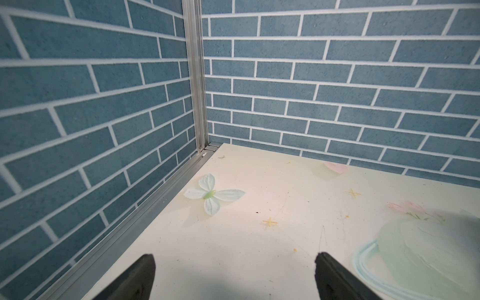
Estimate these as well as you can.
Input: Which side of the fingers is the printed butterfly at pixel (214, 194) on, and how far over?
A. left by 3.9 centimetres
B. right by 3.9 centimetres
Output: A.
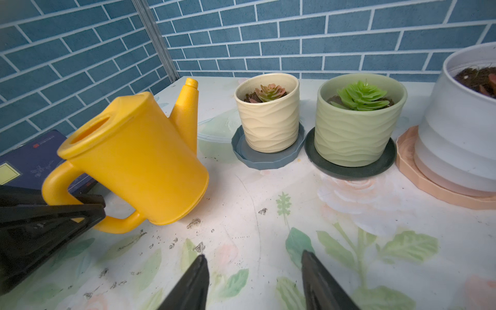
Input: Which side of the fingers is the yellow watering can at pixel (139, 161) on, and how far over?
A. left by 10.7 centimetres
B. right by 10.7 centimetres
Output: A.
